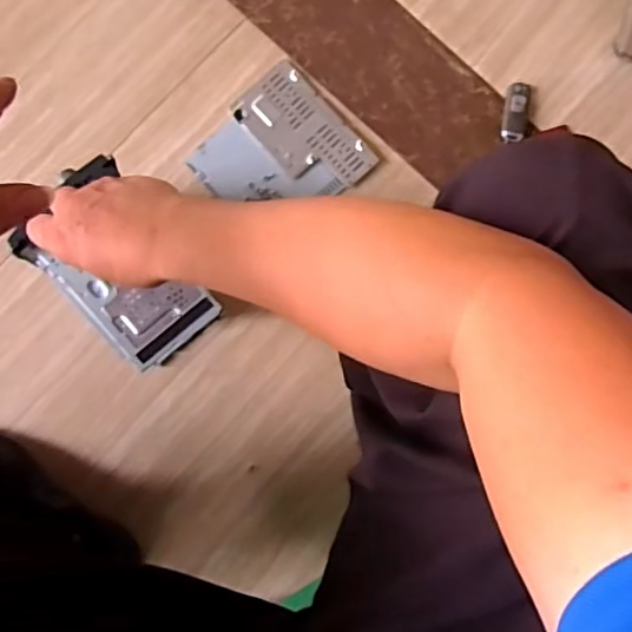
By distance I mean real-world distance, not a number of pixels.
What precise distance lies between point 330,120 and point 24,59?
38.4 cm

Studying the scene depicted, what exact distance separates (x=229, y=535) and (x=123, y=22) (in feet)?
2.123

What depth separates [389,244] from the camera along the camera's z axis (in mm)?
334

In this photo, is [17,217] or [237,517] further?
[237,517]

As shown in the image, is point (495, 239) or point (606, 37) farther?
point (606, 37)

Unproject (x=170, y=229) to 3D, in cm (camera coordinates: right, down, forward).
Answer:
(-9.4, -5.6, 42.8)

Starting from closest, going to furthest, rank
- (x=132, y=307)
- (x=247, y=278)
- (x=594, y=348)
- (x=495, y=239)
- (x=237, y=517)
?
1. (x=594, y=348)
2. (x=495, y=239)
3. (x=247, y=278)
4. (x=132, y=307)
5. (x=237, y=517)

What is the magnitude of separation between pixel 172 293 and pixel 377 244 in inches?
13.14

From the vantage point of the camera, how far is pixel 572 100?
0.863 meters

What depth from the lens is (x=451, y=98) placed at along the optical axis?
0.857 m

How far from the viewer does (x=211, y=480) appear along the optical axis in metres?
0.773

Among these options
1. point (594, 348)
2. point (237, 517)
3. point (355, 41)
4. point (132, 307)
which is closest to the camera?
point (594, 348)

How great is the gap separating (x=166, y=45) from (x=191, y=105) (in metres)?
0.084

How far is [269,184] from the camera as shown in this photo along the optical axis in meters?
0.821

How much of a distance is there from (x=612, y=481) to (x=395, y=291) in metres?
0.136

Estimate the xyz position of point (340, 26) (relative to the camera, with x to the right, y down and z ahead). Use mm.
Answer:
(31, -374, 860)

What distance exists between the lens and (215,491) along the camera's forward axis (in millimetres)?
772

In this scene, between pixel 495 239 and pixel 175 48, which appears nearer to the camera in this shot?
pixel 495 239

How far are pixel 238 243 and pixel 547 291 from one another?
188 mm

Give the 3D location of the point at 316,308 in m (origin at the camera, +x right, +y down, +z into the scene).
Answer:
(0.000, -0.004, 0.357)

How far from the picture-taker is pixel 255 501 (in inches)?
30.99

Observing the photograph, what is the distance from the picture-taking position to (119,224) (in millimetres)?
451

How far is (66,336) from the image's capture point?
796 mm
